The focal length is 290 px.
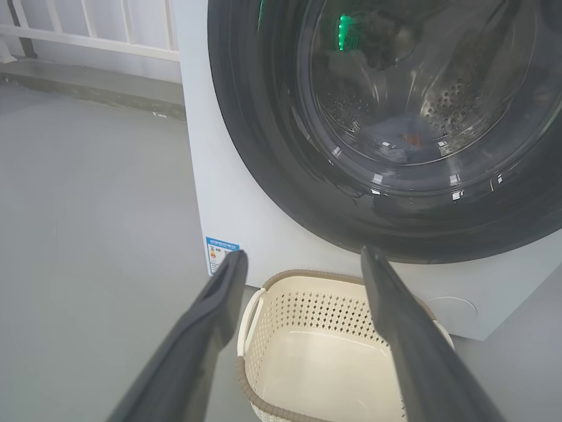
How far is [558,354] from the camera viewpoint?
0.497 m

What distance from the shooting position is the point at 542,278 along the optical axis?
0.386 meters

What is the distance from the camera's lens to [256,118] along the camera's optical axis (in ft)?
1.132

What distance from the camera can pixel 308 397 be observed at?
1.490 feet

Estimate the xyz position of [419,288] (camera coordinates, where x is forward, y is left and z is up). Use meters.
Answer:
(0.460, -0.236, -0.132)

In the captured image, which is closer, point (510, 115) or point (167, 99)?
point (510, 115)

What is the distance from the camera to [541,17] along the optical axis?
22.4 cm

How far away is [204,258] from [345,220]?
390 mm

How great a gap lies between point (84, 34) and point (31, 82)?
0.316 m

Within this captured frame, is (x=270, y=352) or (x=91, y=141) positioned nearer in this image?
(x=270, y=352)

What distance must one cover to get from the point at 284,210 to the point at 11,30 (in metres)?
1.580

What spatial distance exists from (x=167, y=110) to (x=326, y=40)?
0.982 m

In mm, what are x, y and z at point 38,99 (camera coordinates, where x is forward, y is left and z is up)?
(1228, 1000, 462)

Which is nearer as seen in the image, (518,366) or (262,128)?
(262,128)

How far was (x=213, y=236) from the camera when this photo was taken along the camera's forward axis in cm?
52.0

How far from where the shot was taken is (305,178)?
1.223 feet

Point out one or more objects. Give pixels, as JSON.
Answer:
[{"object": "clothes", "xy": [403, 144]}]

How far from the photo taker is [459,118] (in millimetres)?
318
